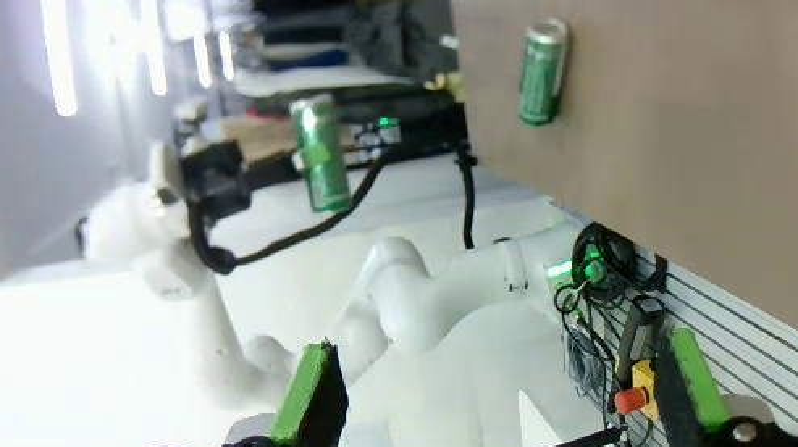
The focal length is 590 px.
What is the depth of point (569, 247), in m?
0.976
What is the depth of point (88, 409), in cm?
168.6
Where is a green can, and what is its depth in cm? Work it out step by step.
Pixel: (314, 115)
Opposite edges: (302, 159), (341, 150)
Apparent span = sqrt((341 - 302)^2 + (159 - 150)^2) = 40 px
True span: about 5.0 cm
Depth = focal length * true span / apparent span = 590 * 5.0 / 40 = 73.8 cm
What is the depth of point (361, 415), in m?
1.877
